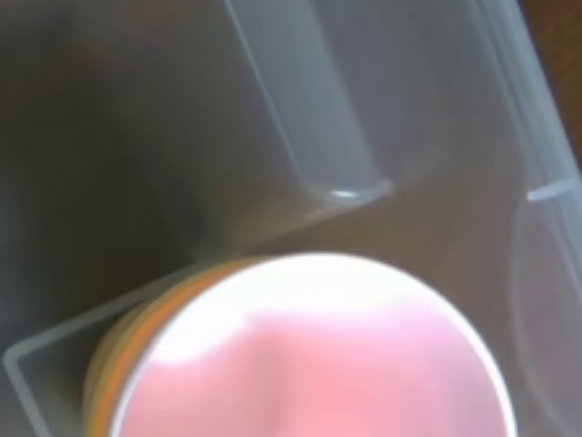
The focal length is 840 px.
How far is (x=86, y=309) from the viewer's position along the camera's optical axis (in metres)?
0.237

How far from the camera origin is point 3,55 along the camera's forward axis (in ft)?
0.766

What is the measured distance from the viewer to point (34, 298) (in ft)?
0.760

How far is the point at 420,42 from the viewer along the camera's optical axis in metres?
0.281

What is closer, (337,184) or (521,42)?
(337,184)

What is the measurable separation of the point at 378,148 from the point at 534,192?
0.188 ft

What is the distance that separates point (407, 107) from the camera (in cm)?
27.8

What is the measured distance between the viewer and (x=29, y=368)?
22.9 centimetres

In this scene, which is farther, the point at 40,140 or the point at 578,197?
the point at 578,197

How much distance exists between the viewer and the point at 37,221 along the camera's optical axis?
0.767ft

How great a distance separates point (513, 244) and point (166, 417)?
0.448ft

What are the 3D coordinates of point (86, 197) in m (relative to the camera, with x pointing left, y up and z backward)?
(0.059, 0.006, -0.239)

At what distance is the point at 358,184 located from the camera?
0.888 ft

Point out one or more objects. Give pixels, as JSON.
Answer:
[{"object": "yellow cup", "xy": [112, 352]}]

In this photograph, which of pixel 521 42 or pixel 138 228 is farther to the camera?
pixel 521 42

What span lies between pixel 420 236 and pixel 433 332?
12.6cm

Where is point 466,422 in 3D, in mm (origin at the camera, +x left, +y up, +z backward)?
(-31, -36, -151)

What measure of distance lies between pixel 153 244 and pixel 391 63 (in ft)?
0.312
